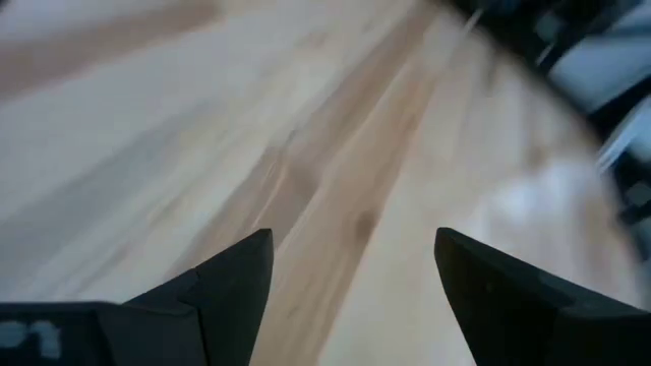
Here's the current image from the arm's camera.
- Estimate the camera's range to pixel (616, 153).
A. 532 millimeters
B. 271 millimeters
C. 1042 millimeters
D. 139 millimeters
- A.
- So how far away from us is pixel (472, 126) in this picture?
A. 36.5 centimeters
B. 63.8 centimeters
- A.
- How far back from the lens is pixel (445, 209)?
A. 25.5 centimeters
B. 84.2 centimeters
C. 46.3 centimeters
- A.
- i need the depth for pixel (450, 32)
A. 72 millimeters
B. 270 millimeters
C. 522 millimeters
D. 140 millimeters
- C.
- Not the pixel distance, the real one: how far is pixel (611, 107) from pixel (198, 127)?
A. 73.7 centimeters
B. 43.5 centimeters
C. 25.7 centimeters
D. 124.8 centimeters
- A.
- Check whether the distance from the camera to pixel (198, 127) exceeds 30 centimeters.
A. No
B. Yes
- A.
